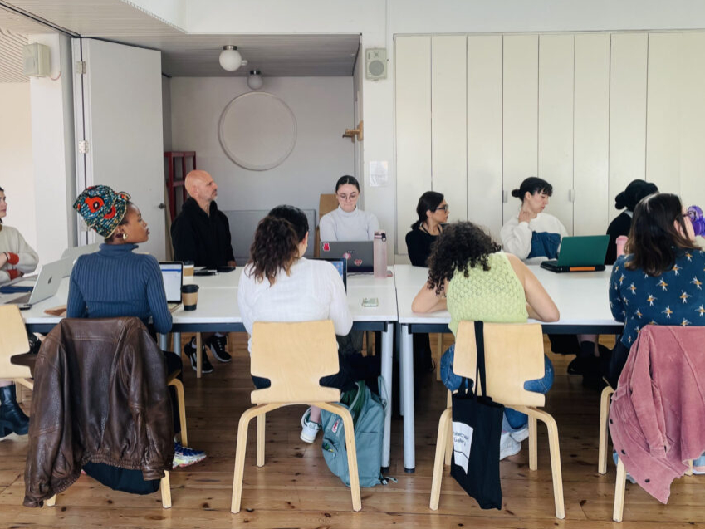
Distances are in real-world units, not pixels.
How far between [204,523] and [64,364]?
0.81m

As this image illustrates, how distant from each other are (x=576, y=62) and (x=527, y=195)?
1.81 metres

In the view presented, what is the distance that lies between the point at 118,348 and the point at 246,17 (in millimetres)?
4204

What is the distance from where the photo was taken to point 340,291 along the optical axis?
315 cm

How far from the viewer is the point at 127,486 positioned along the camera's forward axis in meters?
3.08

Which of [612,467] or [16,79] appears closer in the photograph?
[612,467]

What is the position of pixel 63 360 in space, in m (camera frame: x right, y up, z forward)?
(-1.09, -0.36, 2.87)

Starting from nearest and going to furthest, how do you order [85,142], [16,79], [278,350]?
[278,350]
[85,142]
[16,79]

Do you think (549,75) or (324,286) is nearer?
(324,286)

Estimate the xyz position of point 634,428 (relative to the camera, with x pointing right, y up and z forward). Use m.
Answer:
(1.03, -0.60, 2.76)

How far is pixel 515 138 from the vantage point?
6.47m

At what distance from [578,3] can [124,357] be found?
5034 millimetres

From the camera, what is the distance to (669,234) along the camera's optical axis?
9.13 ft

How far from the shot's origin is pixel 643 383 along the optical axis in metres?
2.72

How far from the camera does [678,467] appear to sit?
2.75 m

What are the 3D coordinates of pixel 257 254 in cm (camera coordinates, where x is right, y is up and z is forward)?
(-39, 4, 308)

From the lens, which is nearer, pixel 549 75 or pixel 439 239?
pixel 439 239

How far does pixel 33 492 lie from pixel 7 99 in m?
7.83

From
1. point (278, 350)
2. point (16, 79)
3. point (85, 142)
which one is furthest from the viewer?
point (16, 79)

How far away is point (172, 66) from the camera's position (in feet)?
26.9

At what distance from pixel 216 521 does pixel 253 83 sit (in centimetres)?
662

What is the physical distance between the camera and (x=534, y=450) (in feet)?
11.1

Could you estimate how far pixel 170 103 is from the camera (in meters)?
9.06
